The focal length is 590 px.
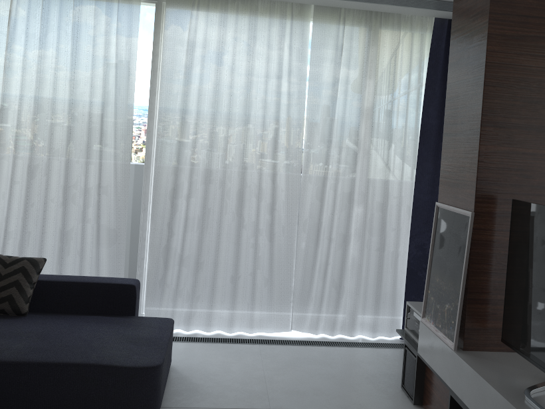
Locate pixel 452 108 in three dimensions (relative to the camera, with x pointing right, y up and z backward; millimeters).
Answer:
(1018, 544, -3252)

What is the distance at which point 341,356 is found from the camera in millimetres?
4272

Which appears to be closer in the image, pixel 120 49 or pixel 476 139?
pixel 476 139

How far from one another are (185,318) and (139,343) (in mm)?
1153

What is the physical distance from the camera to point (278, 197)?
4.56 meters

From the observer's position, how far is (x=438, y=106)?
4.56m

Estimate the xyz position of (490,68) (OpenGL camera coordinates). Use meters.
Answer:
(1.09, 0.68, -2.85)

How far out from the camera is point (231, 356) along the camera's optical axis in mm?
4144

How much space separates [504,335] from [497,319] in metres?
0.13

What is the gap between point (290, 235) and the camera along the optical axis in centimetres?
457

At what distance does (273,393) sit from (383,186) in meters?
1.80

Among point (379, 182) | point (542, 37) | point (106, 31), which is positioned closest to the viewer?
point (542, 37)

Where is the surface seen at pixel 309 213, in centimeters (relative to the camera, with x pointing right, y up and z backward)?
(29, -7, -460)

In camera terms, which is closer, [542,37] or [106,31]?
[542,37]

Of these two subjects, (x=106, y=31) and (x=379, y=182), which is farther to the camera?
(x=379, y=182)

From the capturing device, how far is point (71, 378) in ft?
10.1

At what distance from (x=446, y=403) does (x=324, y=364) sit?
1.09 metres

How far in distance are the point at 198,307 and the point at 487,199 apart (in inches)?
97.3

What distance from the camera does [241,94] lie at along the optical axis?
14.6 feet

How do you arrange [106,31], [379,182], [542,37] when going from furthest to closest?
[379,182], [106,31], [542,37]

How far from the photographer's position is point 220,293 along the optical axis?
15.1 feet

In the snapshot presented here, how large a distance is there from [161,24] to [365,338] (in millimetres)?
2911

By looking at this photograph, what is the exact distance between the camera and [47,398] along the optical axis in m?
3.09
